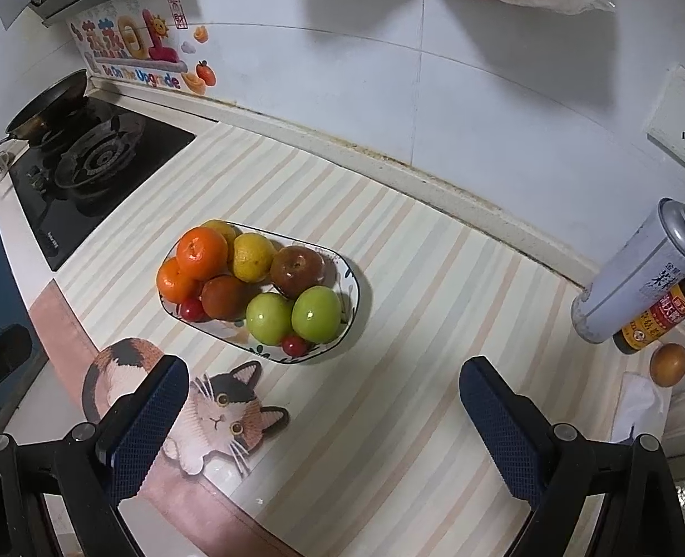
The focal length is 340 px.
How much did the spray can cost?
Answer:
I can't tell its price from the photo.
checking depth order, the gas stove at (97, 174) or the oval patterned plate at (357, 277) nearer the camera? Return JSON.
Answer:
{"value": "oval patterned plate"}
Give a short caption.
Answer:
Fruit plate on a striped kitchen counter
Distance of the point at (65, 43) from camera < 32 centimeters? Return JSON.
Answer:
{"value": false}
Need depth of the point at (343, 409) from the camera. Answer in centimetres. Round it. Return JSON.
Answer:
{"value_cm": 37}
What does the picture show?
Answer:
A gripper is held above a striped kitchen counter with a plate of mixed fruit, a black stove to the left and a spray can and bottle to the right.
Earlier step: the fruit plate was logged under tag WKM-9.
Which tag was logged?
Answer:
The tag logged was WKM-9.
